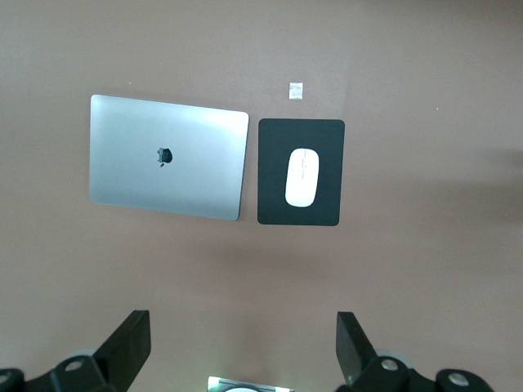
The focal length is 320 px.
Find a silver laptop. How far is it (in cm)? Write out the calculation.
Position in the image: (164, 157)
Edge pixels: (90, 148), (242, 166)
Size in pixels = sqrt((242 - 90)^2 + (166 - 148)^2) = 153 px
True size: about 30.2 cm
Distance = focal length * true size / size in pixels = 320 * 30.2 / 153 = 63.2 cm
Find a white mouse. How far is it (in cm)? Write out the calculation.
Position in the image: (304, 161)
Edge pixels: (299, 207), (305, 148)
Size in pixels = sqrt((305 - 299)^2 + (207 - 148)^2) = 59 px
True size: about 11.5 cm
Distance = focal length * true size / size in pixels = 320 * 11.5 / 59 = 62.4 cm
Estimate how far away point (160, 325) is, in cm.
69.7
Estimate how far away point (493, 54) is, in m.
0.561
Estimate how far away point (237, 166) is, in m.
0.609
